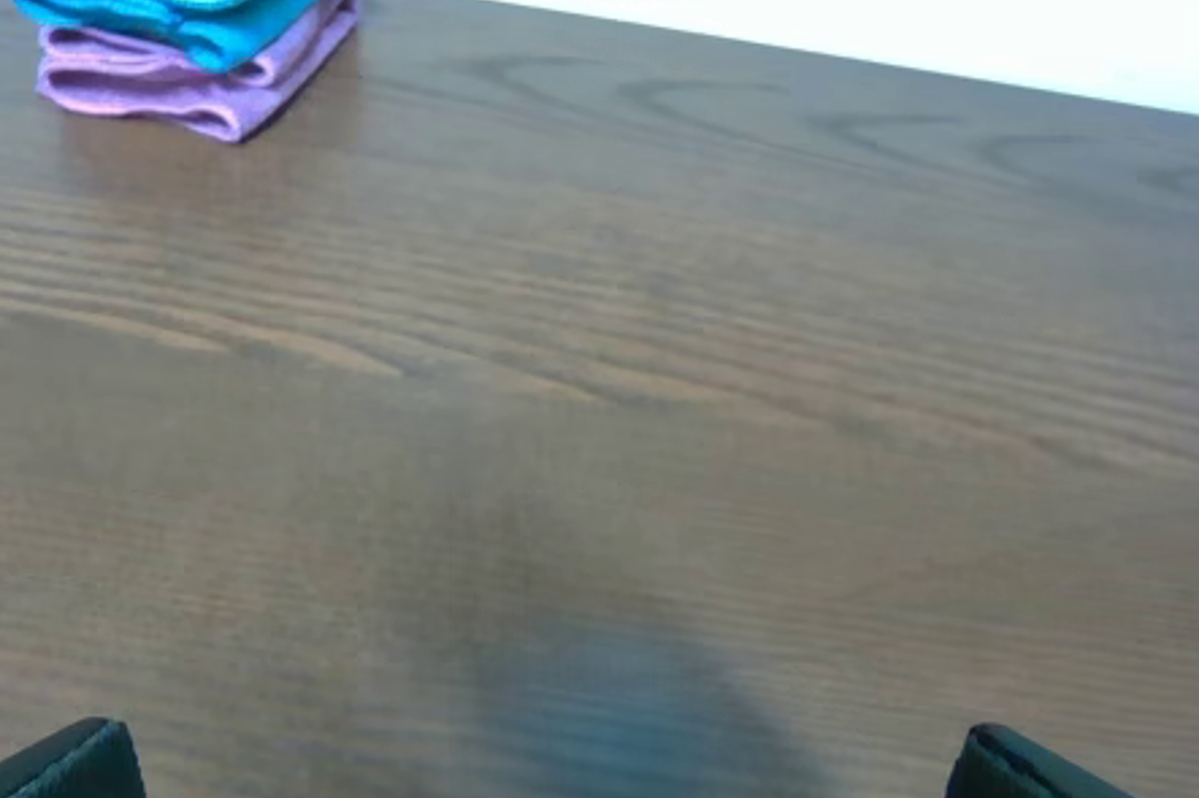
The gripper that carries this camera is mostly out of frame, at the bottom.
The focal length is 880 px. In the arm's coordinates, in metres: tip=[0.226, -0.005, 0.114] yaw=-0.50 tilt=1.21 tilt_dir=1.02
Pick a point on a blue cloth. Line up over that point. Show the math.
Blue cloth: at (239, 33)
Going straight down, the gripper lands: below the image
Gap right in the image ≈ -0.119 m
Gap up in the image ≈ 0.354 m
Image right, in the arm's axes = (cos(yaw), sin(yaw)) = (cos(-0.50), sin(-0.50)) = (0.878, -0.479)
Image up, in the arm's axes = (-sin(yaw), cos(yaw)) = (0.479, 0.878)
Move = gap right × image right + gap up × image up = -0.119 × (0.878, -0.479) + 0.354 × (0.479, 0.878) = (0.065, 0.368) m
Target = tip + move = (0.226, -0.005) + (0.065, 0.368) = (0.291, 0.363) m
Length of the move = √(0.065² + 0.368²) = 0.374 m
Lined up before moving (within 0.02 m)? 0.374 ≥ 0.02, so no
